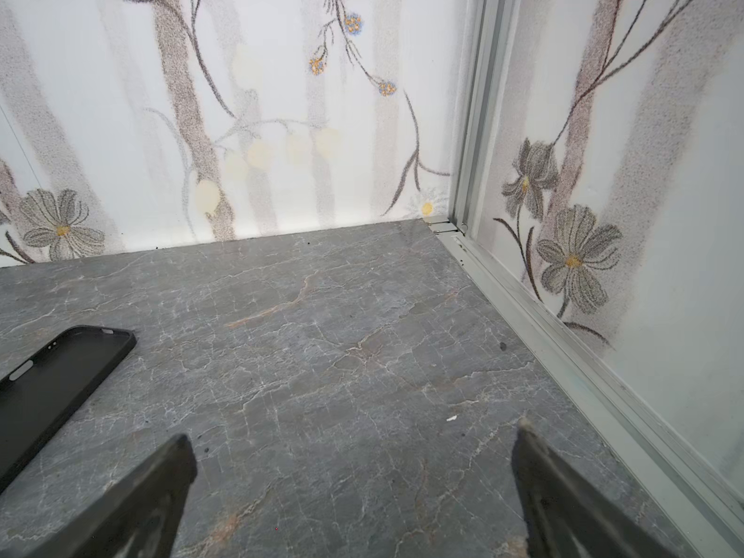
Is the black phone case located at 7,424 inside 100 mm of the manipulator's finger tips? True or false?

false

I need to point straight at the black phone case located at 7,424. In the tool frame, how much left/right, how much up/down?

253 mm to the left / 116 mm down

